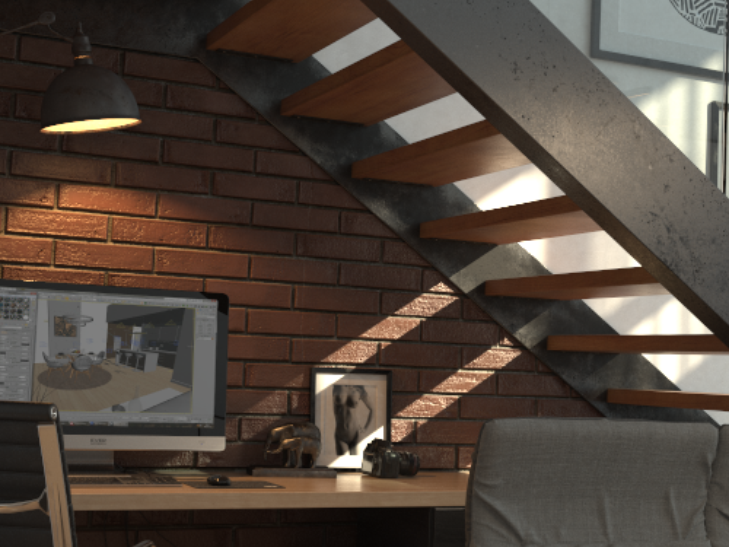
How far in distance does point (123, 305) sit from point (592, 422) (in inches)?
58.0

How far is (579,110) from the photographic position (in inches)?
124

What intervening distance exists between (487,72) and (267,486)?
129cm

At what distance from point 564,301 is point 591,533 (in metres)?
1.60

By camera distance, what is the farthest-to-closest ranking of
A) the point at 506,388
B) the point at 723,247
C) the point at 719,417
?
the point at 719,417
the point at 506,388
the point at 723,247

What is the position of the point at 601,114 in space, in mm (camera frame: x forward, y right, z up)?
(3164, 587, 394)

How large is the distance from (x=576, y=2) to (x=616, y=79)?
0.72 feet

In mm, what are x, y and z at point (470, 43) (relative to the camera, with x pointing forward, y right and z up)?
(3031, 250, 544)

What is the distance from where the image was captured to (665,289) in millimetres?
3672

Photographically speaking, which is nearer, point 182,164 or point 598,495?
point 598,495

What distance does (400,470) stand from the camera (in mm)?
4019

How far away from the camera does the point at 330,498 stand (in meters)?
3.48

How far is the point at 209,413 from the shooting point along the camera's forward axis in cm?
380

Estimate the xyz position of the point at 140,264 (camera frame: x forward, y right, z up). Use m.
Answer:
(3.93, -0.67, 0.03)

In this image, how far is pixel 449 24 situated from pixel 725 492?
132 cm

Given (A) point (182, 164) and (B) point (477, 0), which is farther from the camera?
(A) point (182, 164)

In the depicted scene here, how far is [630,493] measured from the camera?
3.02m

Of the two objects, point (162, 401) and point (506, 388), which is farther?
point (506, 388)

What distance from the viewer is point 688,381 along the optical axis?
15.4 ft

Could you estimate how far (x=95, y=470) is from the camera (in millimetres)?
3787

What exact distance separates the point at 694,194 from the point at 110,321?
65.6 inches

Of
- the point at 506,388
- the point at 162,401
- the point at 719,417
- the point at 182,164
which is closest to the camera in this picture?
the point at 162,401

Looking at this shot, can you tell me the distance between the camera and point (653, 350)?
3.86m
